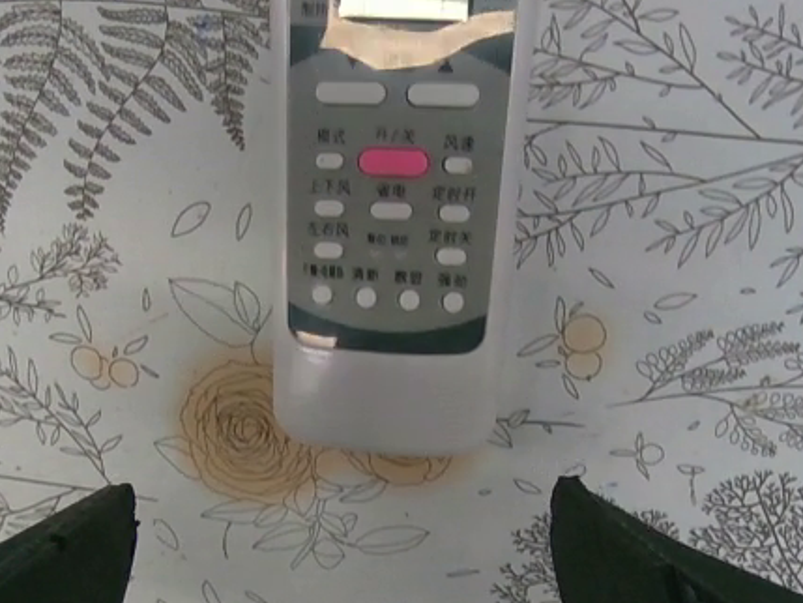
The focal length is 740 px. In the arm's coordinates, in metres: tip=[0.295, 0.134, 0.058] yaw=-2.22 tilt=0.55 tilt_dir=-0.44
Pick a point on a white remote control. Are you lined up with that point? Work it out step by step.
White remote control: at (399, 47)
Where the gripper would land: (360, 443)
Error right in the image: about 0.008 m
Error up in the image: about 0.087 m
Image right, in the arm's axes = (cos(yaw), sin(yaw)) = (cos(-2.22), sin(-2.22)) = (-0.605, -0.797)
Image up, in the arm's axes = (-sin(yaw), cos(yaw)) = (0.797, -0.605)
Move = error right * image right + error up * image up = 0.008 * (-0.605, -0.797) + 0.087 * (0.797, -0.605) = (0.064, -0.059) m
Target = tip + move = (0.295, 0.134) + (0.064, -0.059) = (0.359, 0.075) m
Length of the move = sqrt(0.064^2 + (-0.059)^2) = 0.087 m
Lined up (within 0.02 m)? 0.087 >= 0.02, so no
